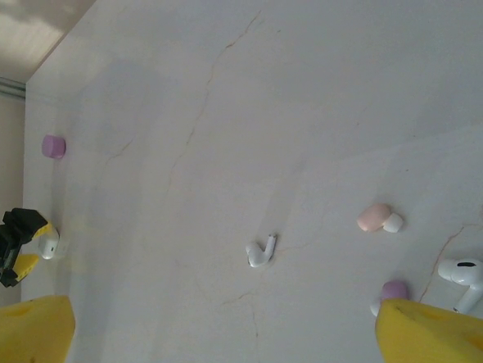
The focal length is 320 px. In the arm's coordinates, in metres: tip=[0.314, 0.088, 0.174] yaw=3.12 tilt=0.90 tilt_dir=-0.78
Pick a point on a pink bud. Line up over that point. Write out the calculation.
Pink bud: pixel (372, 217)
Where the gripper would land: (387, 267)
Offset right in the image ≈ -0.005 m
Offset up in the image ≈ 0.033 m
Image right, in the arm's axes = (cos(yaw), sin(yaw)) = (cos(3.12), sin(3.12)) = (-1.000, 0.022)
Image up, in the arm's axes = (-sin(yaw), cos(yaw)) = (-0.022, -1.000)
Move = offset right * image right + offset up * image up = -0.005 * (-1.000, 0.022) + 0.033 * (-0.022, -1.000) = (0.004, -0.033) m
Goal = tip + move = (0.314, 0.088) + (0.004, -0.033) = (0.318, 0.055) m
Length of the move = sqrt(0.004^2 + (-0.033)^2) = 0.033 m
Lined up to begin with (within 0.02 m)? 0.033 >= 0.02, so no
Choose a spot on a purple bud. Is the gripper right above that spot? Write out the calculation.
Purple bud: pixel (394, 289)
Where the gripper would land: (387, 267)
Offset right in the image ≈ 0.006 m
Offset up in the image ≈ -0.012 m
Image right, in the arm's axes = (cos(yaw), sin(yaw)) = (cos(3.12), sin(3.12)) = (-1.000, 0.022)
Image up, in the arm's axes = (-sin(yaw), cos(yaw)) = (-0.022, -1.000)
Move = offset right * image right + offset up * image up = 0.006 * (-1.000, 0.022) + (-0.012) * (-0.022, -1.000) = (-0.006, 0.012) m
Goal = tip + move = (0.314, 0.088) + (-0.006, 0.012) = (0.308, 0.100) m
Length of the move = sqrt((-0.006)^2 + 0.012^2) = 0.013 m
Lined up (within 0.02 m)? 0.013 < 0.02, so yes
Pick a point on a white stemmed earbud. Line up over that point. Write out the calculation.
White stemmed earbud: pixel (259, 250)
Where the gripper would land: (387, 267)
Offset right in the image ≈ -0.100 m
Offset up in the image ≈ 0.007 m
Image right, in the arm's axes = (cos(yaw), sin(yaw)) = (cos(3.12), sin(3.12)) = (-1.000, 0.022)
Image up, in the arm's axes = (-sin(yaw), cos(yaw)) = (-0.022, -1.000)
Move = offset right * image right + offset up * image up = -0.100 * (-1.000, 0.022) + 0.007 * (-0.022, -1.000) = (0.100, -0.009) m
Goal = tip + move = (0.314, 0.088) + (0.100, -0.009) = (0.414, 0.079) m
Length of the move = sqrt(0.100^2 + (-0.009)^2) = 0.100 m
Lined up to begin with (within 0.02 m)? 0.100 >= 0.02, so no
